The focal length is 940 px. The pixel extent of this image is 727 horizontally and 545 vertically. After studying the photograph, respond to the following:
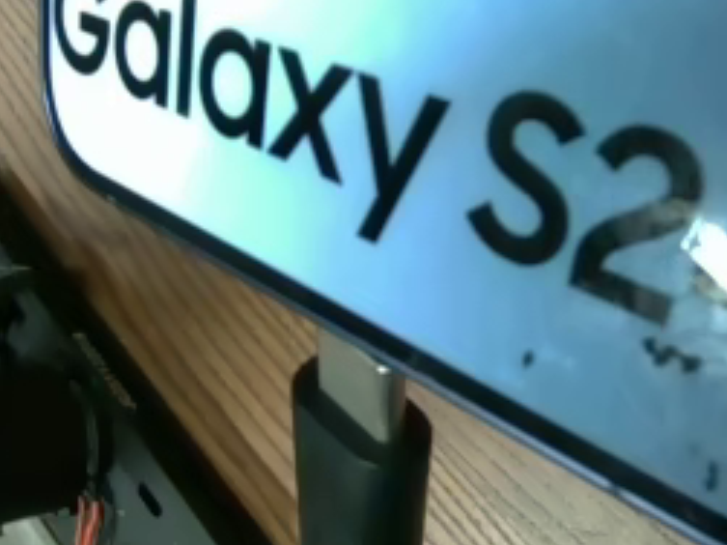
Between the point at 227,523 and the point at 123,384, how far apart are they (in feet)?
0.246

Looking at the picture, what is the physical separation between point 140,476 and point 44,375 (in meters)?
0.060

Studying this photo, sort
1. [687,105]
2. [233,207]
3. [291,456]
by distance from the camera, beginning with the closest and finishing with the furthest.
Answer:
[687,105] < [233,207] < [291,456]

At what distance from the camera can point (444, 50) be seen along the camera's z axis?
0.051m

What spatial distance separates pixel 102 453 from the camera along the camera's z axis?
36.5 cm

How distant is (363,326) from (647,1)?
25 mm

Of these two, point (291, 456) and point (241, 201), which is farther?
point (291, 456)

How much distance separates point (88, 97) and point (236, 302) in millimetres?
300

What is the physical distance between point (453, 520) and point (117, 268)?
0.623ft

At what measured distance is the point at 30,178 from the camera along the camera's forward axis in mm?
448

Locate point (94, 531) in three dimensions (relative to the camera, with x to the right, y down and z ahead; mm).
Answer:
(-104, 100, 361)

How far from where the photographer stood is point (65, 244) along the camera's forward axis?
17.04 inches

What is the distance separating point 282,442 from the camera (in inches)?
14.04

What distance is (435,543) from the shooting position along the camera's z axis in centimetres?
31.6

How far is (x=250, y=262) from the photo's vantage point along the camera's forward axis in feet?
0.207

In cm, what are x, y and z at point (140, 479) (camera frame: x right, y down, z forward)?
(-8.6, 8.0, 36.2)

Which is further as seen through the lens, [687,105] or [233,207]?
[233,207]

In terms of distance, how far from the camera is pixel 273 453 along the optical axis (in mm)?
359

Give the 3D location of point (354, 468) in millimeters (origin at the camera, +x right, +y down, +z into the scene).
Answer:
(-1, 18, 86)

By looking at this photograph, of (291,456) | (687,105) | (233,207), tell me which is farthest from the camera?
(291,456)

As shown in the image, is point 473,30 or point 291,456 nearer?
point 473,30

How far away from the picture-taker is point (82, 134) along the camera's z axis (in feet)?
0.241

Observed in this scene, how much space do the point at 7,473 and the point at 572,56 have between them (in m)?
0.327
